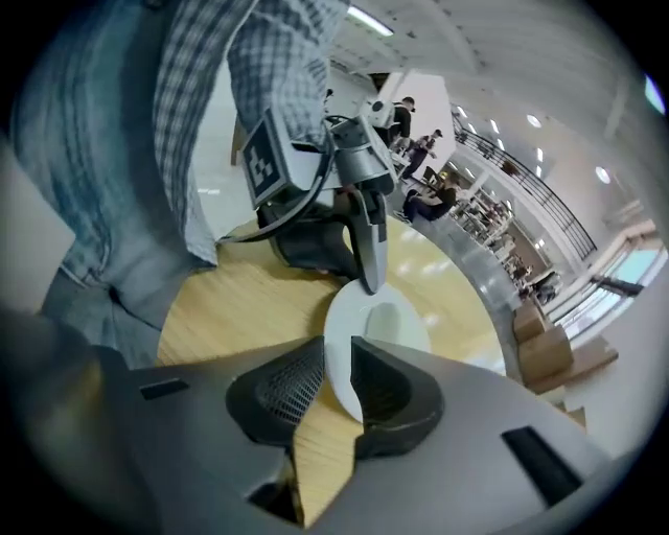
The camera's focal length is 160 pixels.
- Nearer to camera: the surface at column 259, row 292, or the surface at column 457, row 261?
= surface at column 259, row 292
- Let me know the depth of the surface at column 268, row 309. Use centimeters. Leave out the unit.
= 14.0
- Please report how much more distance separates the camera from the surface at column 427, row 225 than from the surface at column 253, row 316. Use centimeters. Leave out the unit.
= 208.3
- What's the depth of the surface at column 281, row 309 in this frame, in centimeters? Leave out the unit.
= 14.5
